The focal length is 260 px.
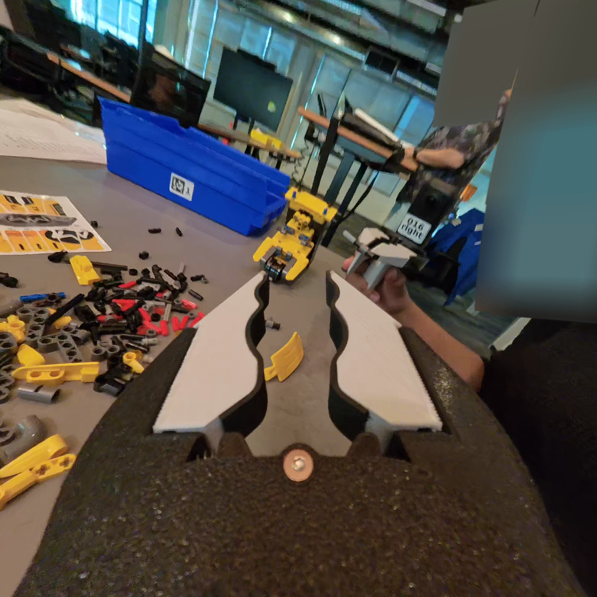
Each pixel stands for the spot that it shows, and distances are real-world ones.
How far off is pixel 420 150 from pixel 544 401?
1677 mm

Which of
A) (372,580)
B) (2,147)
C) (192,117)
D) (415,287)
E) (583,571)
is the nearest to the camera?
(372,580)

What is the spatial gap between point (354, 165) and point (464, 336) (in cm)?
379.5

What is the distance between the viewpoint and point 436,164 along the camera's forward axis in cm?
146.5

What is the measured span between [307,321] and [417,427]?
259mm

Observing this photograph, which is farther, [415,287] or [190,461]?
[415,287]

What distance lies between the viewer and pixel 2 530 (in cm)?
10.3

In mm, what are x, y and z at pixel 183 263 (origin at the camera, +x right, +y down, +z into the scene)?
(-134, -41, 305)

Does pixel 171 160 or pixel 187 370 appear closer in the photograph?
pixel 187 370

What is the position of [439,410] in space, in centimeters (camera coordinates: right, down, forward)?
(3.6, 2.9, 6.6)

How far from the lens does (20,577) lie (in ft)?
0.316

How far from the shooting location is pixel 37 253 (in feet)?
0.754

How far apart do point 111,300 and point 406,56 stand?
21.101 feet

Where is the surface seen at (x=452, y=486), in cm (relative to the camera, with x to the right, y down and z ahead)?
(3.1, 3.8, 5.2)

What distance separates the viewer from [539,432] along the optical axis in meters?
0.211

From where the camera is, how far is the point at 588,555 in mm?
138

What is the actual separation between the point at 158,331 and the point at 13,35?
4.104 m

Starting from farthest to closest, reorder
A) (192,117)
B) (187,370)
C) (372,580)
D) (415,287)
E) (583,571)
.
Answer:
(415,287)
(192,117)
(583,571)
(187,370)
(372,580)

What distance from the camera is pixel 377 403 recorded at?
0.068 m

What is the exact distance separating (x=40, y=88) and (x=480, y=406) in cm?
464.9

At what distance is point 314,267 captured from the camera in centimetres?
47.8

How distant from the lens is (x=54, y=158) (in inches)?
15.57

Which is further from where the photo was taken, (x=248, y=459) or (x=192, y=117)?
(x=192, y=117)
